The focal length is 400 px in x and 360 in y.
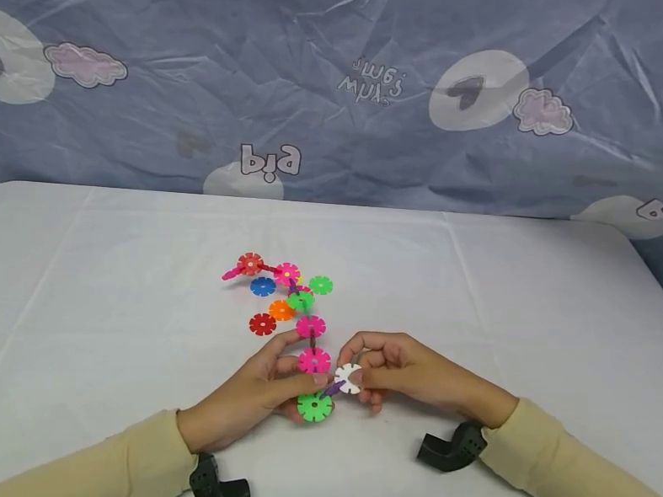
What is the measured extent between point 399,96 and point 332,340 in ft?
1.23

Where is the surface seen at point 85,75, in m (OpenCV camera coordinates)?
(-0.319, -0.248, 0.506)

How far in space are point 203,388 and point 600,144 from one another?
54.5 centimetres

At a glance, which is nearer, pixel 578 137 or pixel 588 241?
pixel 578 137

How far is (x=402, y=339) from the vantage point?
1.284ft

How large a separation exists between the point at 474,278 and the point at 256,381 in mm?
348

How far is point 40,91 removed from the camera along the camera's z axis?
0.52 m

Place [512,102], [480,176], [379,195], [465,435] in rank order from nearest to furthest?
[465,435] < [512,102] < [480,176] < [379,195]

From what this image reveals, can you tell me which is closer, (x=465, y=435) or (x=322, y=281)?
(x=465, y=435)

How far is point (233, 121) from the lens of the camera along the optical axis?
1.892ft

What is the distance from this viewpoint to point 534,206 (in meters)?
0.67

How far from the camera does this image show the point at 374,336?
399 millimetres

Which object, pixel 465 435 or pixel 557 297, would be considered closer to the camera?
pixel 465 435

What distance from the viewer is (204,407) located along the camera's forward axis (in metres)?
0.34

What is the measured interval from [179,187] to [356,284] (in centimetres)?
36.1

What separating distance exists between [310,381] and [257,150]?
1.359 feet

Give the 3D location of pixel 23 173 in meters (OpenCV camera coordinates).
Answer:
(-0.485, -0.131, 0.604)

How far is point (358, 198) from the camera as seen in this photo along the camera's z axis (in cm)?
72.7

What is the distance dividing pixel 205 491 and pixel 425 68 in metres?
0.58

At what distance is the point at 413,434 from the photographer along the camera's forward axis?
401mm

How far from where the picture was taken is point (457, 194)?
0.71 metres

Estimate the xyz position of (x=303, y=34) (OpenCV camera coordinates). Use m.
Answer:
(-0.035, -0.287, 0.491)

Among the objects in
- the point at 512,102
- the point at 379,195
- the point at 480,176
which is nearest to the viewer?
the point at 512,102
